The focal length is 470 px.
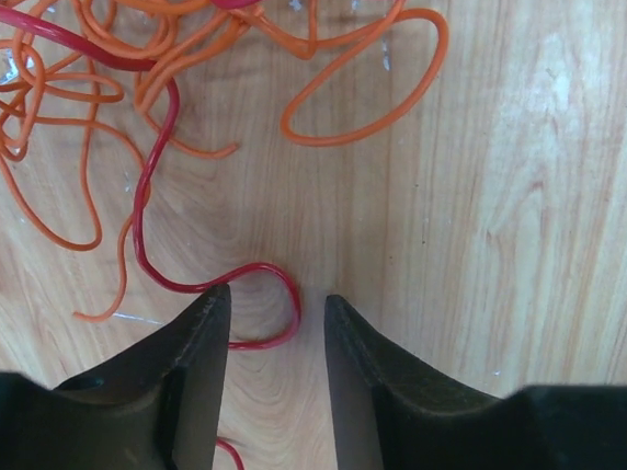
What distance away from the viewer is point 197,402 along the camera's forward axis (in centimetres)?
9.5

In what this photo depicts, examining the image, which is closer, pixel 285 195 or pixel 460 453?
pixel 460 453

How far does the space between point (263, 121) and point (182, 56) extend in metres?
0.027

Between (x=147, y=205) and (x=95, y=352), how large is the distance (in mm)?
78

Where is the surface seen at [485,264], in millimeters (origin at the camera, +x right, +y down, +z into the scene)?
(48, 8, 137)

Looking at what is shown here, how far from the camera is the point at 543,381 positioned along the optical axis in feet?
0.495

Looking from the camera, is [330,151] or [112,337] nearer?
[330,151]

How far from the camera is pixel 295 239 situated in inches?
5.70

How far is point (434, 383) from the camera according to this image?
0.262ft

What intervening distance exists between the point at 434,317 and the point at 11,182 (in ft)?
0.471

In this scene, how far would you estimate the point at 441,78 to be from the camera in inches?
4.58

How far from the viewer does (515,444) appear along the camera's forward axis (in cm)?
3.8

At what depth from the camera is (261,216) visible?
144mm

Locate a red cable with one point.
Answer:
(138, 208)

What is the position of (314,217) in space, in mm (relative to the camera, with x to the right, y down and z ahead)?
(0, -5, 140)

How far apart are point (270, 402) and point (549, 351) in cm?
9.8

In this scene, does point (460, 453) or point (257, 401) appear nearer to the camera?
point (460, 453)

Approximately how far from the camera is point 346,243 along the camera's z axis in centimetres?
14.2
